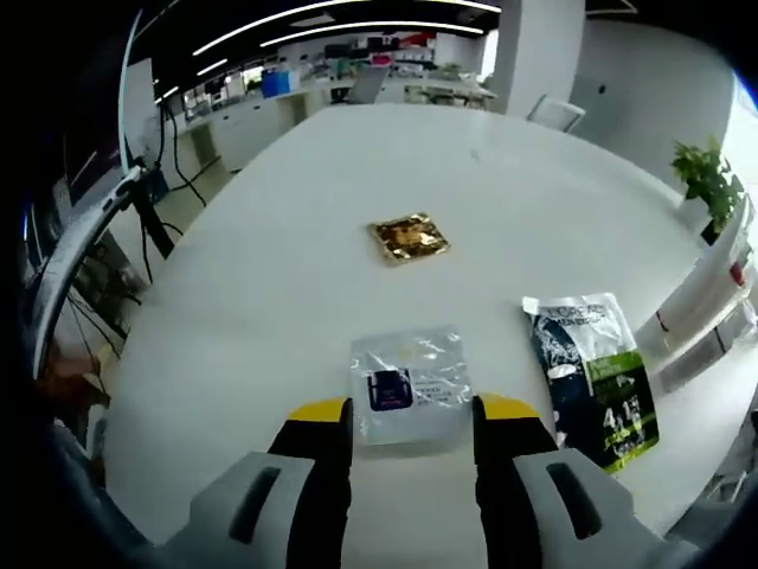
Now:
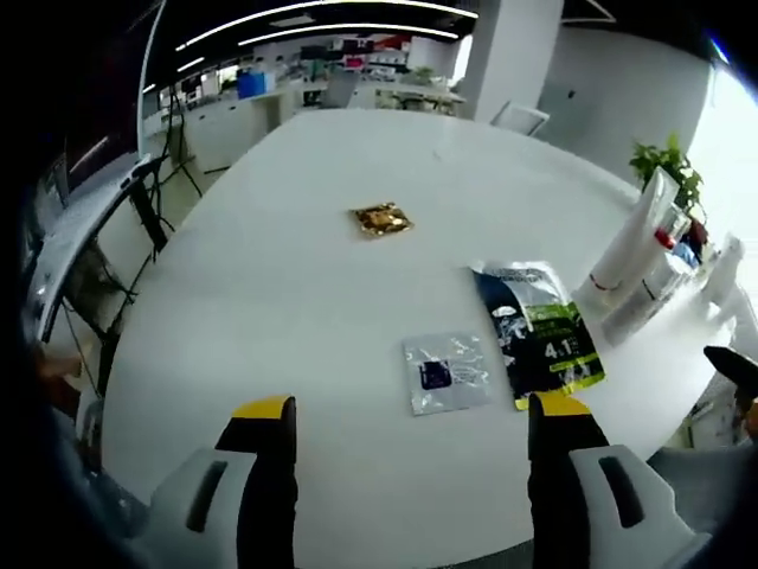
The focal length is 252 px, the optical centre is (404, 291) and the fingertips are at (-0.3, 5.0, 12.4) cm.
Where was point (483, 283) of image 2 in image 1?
[538, 330]
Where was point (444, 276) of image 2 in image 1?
[489, 320]
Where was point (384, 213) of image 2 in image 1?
[414, 229]
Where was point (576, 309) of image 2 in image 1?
[639, 358]
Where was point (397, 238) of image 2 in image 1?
[429, 263]
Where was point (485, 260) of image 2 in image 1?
[539, 297]
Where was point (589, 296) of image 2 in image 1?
[652, 338]
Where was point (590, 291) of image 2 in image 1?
[653, 331]
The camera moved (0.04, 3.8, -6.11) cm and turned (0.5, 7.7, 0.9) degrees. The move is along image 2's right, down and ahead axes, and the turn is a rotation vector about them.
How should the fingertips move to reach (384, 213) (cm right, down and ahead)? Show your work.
In image 1: (414, 229)
Lens distortion: too large to triangulate
Depth by eye ~ 30.6 cm
Right of the camera ~ -2.5 cm
Down from the camera ~ -9.8 cm
From the fingertips = (right, down, depth) - fingertips = (-2.5, -9.8, 30.6) - (-0.3, 5.0, 12.4) = (-2.2, -14.8, 18.2) cm
Is that point where the fingertips would close? no
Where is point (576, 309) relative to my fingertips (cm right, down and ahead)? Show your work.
In image 1: (639, 358)
Lens distortion: too large to triangulate
Depth by eye ~ 23.5 cm
Right of the camera ~ 19.3 cm
Down from the camera ~ 2.1 cm
From the fingertips = (right, down, depth) - fingertips = (19.3, 2.1, 23.5) - (-0.3, 5.0, 12.4) = (19.6, -2.9, 11.1) cm
Is that point where the fingertips would close? no
